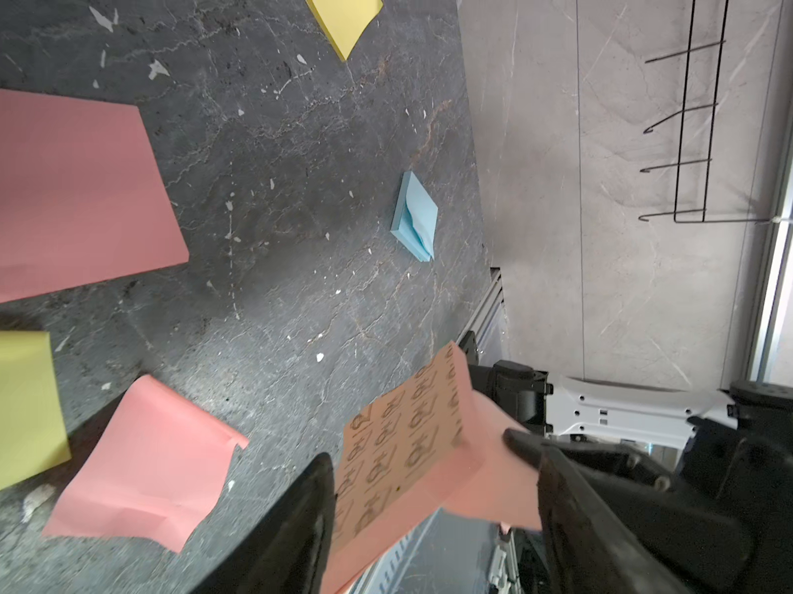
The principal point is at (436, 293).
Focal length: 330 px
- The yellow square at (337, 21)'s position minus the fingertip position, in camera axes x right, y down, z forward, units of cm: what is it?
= -8.6, -26.2, 19.1
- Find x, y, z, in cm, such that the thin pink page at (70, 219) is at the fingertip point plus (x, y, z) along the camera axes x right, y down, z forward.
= -16.1, -7.7, 5.0
